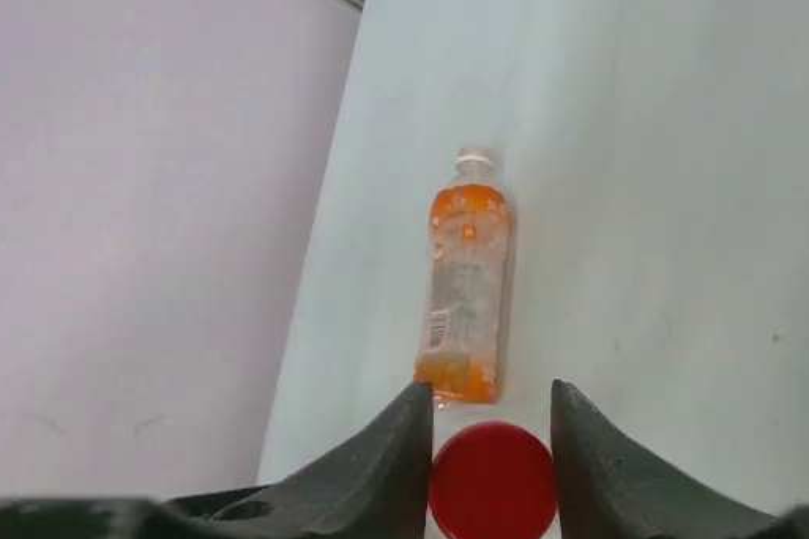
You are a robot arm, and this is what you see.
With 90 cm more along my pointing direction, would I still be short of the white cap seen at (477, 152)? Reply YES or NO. NO
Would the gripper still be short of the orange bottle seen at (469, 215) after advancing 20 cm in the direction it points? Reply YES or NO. YES
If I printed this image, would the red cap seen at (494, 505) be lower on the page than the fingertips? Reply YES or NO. YES
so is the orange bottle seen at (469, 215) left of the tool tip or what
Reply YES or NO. YES
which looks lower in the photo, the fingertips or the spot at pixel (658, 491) the spot at pixel (658, 491)
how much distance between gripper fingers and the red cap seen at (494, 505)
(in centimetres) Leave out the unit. 2.5
